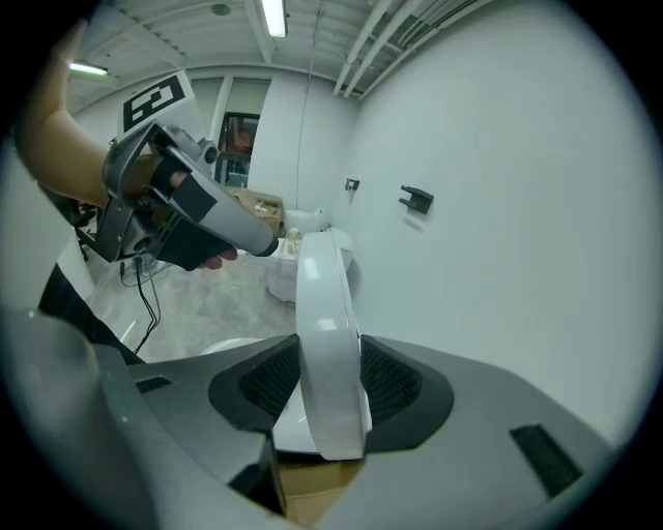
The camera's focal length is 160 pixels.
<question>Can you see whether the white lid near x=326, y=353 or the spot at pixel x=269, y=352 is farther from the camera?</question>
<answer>The white lid near x=326, y=353 is further away.</answer>
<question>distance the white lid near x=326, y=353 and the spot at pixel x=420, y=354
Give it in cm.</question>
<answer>The distance is about 6.0 cm.</answer>
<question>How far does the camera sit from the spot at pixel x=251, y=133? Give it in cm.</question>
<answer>It's about 216.3 cm away.</answer>
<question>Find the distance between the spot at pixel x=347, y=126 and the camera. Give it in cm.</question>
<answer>About 217.1 cm.</answer>
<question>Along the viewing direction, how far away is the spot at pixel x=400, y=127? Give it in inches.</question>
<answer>Around 37.0 in.</answer>
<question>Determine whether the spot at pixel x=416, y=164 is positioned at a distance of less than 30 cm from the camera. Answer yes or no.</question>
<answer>No.</answer>
